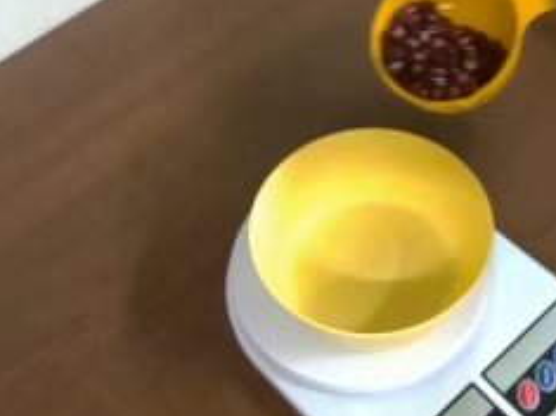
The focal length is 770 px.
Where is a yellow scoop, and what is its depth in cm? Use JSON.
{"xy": [490, 3], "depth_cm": 33.1}
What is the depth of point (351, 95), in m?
0.535
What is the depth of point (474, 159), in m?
0.498
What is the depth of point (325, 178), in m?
0.419
